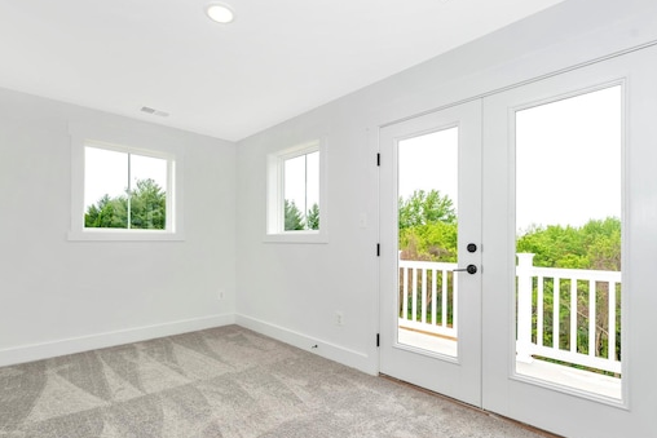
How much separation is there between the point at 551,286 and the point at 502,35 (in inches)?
62.6

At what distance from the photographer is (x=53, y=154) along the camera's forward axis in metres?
3.43

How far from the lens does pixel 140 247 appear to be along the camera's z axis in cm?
394

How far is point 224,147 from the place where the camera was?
15.5 ft

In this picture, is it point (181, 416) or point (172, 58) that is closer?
point (181, 416)

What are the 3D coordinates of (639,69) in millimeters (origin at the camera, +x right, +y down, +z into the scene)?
(1536, -736, 1783)

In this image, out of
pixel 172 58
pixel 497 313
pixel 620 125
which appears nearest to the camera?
pixel 620 125

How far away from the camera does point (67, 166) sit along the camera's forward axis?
3494mm

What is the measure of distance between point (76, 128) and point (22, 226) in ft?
3.50

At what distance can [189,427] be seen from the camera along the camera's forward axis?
2053 mm

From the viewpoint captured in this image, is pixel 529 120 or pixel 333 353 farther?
pixel 333 353

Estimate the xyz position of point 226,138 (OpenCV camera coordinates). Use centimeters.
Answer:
(-134, -104, 471)

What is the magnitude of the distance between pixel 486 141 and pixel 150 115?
3389 millimetres

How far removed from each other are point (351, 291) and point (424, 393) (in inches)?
40.5

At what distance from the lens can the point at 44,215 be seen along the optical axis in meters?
3.34

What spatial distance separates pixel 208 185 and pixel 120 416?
2.90 meters

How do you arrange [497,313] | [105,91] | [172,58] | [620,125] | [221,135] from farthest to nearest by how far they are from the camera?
[221,135], [105,91], [172,58], [497,313], [620,125]

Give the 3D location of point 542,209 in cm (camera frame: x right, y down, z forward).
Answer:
(128, -5, 211)

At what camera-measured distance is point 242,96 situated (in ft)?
11.0

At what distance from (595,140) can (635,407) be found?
1.39m

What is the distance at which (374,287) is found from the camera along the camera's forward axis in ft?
9.71

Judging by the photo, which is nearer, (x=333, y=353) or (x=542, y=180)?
(x=542, y=180)

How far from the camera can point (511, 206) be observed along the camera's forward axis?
2.19 m
